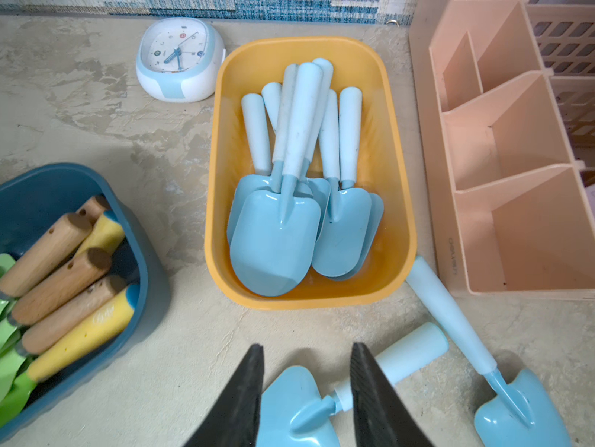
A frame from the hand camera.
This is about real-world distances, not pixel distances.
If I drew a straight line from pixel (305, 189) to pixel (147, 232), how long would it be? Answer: 17.5 cm.
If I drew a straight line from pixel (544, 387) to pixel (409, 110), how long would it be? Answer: 29.5 cm.
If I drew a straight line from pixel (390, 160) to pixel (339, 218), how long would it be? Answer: 6.8 cm.
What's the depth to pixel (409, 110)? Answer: 30.6 cm.
